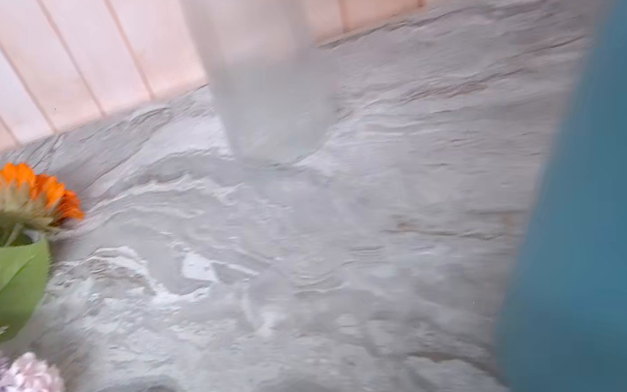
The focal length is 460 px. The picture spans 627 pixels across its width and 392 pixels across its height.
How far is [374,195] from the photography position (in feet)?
1.108

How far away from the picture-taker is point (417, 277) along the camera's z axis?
0.294 metres

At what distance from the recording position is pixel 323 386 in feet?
0.852

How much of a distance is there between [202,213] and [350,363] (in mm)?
159

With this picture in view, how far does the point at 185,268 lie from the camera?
12.90 inches

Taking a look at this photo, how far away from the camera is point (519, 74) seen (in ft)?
1.247

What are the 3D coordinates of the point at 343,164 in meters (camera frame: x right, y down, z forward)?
(0.018, -0.021, 0.362)

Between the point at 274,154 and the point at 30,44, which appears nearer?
the point at 274,154

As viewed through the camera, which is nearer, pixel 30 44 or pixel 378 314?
pixel 378 314

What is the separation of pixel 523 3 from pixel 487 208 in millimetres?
187

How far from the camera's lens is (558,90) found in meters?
0.363

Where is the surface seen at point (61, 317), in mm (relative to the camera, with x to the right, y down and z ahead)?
(-193, 90, 319)

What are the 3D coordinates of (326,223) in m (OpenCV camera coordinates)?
(0.006, 0.018, 0.331)

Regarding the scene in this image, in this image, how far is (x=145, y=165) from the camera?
0.415 meters

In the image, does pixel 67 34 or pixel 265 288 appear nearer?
pixel 265 288

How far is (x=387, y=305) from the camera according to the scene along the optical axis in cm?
28.5

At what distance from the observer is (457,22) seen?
43.3 cm

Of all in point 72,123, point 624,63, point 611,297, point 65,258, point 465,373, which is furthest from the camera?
point 72,123

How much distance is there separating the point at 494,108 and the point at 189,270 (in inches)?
8.89

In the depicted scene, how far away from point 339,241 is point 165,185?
0.534ft

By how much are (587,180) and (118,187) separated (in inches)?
13.73

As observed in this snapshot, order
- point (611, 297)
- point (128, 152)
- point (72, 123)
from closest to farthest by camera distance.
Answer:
point (611, 297) → point (128, 152) → point (72, 123)

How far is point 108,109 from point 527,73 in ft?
1.330
